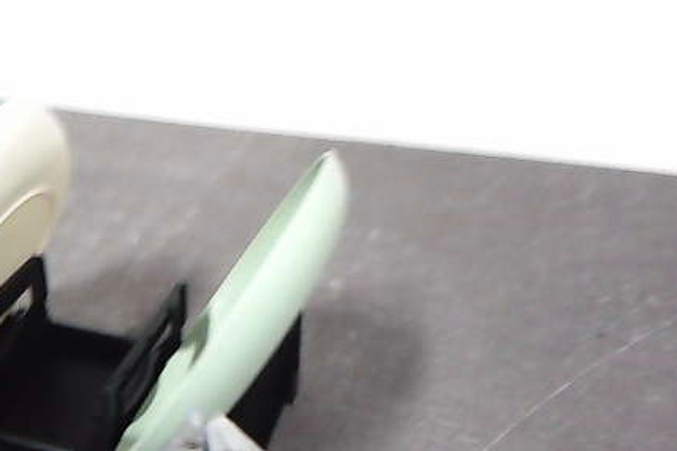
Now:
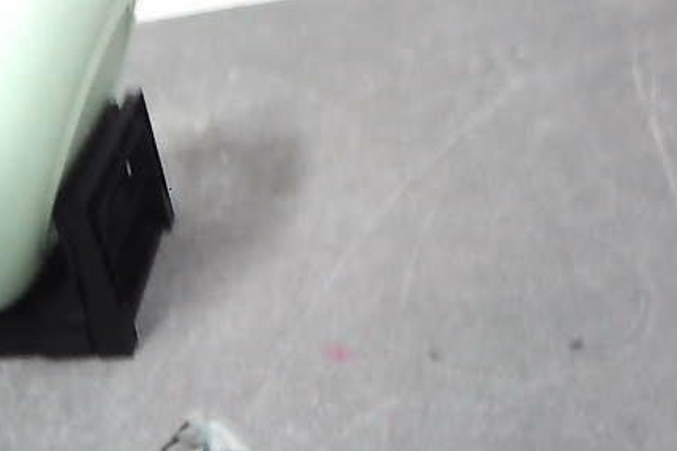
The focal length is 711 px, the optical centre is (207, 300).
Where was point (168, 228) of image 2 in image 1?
[291, 402]
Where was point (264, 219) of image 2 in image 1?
[378, 421]
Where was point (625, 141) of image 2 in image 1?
out of view
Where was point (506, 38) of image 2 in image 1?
[641, 276]
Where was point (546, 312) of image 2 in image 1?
out of view
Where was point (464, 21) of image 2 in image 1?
[604, 239]
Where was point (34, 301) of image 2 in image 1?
out of view
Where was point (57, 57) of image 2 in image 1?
[262, 344]
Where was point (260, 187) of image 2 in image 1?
[379, 381]
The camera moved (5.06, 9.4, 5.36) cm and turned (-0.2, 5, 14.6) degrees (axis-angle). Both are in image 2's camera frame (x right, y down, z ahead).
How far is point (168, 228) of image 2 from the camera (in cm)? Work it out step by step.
Same point in image 1: (291, 402)
Lens distortion: small
With the camera's turn undone = (291, 402) rotated by (0.2, -5, -14.6) degrees = (252, 382)
Disparity in y = 382 − 228 = 154 px
Pixels from centre = 382 − 300 = 82 px
Depth = (focal length × move down − pixels from centre × move ahead) / disparity = (711 × 9.4 − 82 × 5.36) / 154 = (6683.4 − 439.52) / 154 = 6243.88 / 154 = 40.5 cm
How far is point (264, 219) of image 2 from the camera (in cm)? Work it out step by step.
Same point in image 1: (378, 421)
Lens distortion: small
With the camera's turn undone = (378, 421) rotated by (0.2, -5, -14.6) degrees = (338, 378)
Disparity in y = 378 − 219 = 159 px
Pixels from centre = 378 − 300 = 78 px
Depth = (focal length × move down − pixels from centre × move ahead) / disparity = (711 × 9.4 − 78 × 5.36) / 159 = (6683.4 − 418.08) / 159 = 6265.32 / 159 = 39.4 cm
